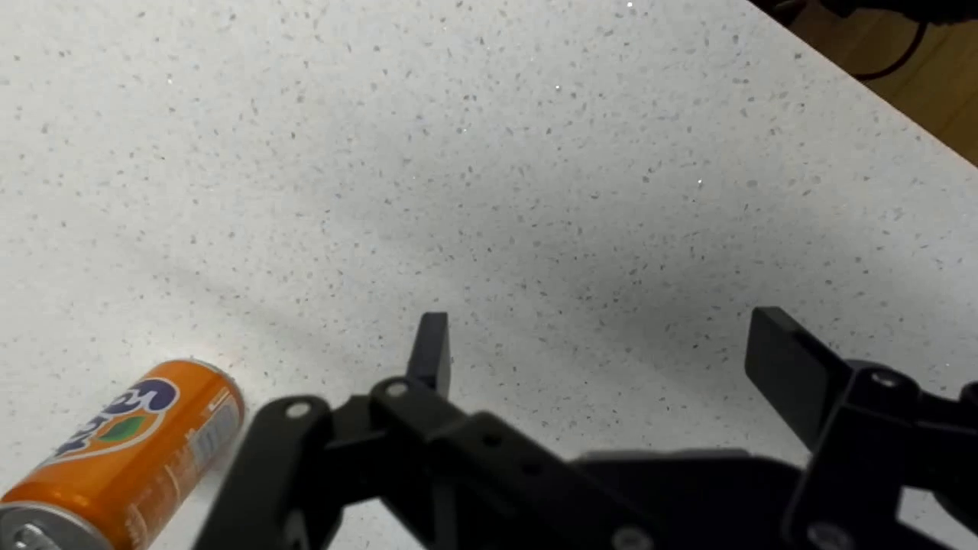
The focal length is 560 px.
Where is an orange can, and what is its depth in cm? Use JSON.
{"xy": [96, 499], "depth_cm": 21.7}
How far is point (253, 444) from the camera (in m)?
0.097
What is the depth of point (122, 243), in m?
0.279
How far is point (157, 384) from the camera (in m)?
0.277
